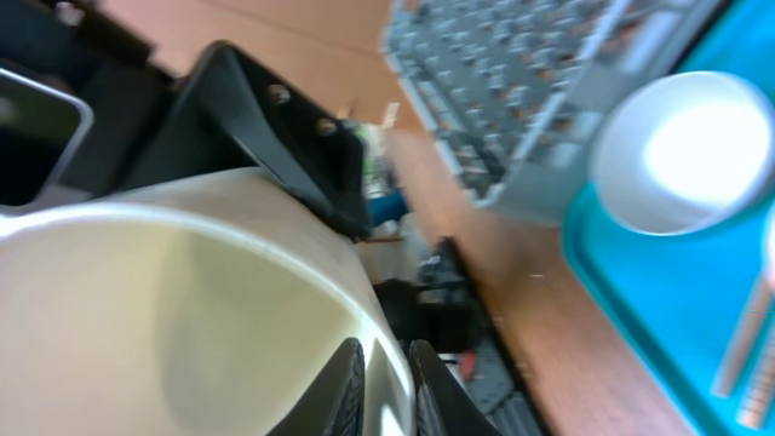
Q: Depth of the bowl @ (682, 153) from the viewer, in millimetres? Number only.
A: 311
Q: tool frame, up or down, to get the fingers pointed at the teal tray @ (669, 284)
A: down
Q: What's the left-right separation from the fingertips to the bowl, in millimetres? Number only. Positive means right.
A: +237
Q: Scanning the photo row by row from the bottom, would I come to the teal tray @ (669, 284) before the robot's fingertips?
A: Nope
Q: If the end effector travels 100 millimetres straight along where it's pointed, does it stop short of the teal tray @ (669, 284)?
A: Yep
